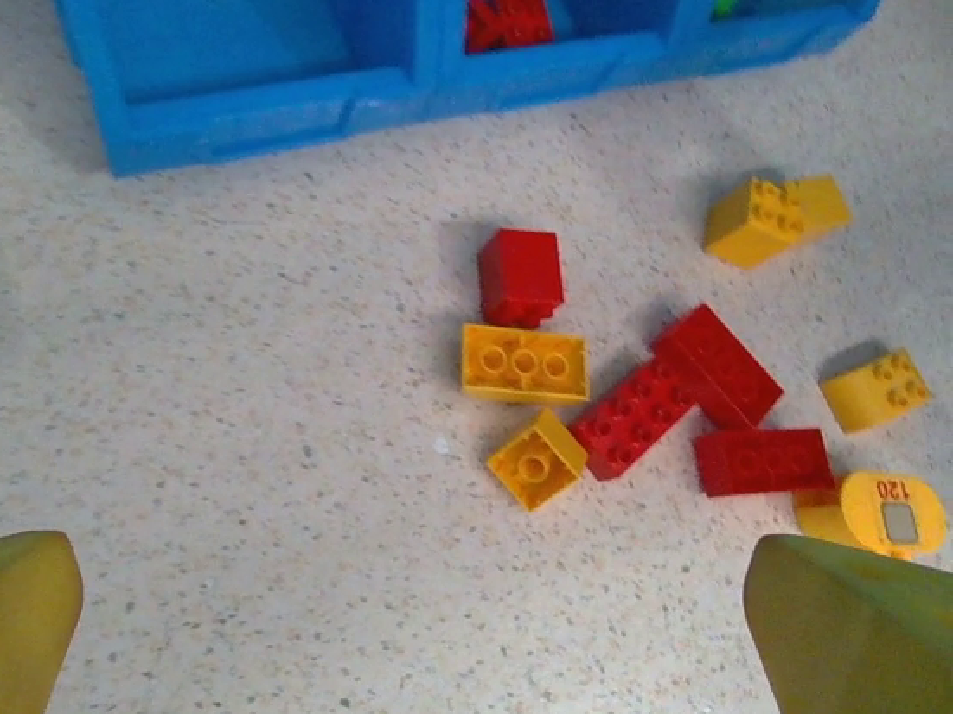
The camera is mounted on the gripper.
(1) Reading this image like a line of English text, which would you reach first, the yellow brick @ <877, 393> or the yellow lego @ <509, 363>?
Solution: the yellow lego
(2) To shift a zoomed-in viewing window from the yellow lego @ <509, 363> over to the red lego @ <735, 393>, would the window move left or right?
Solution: right
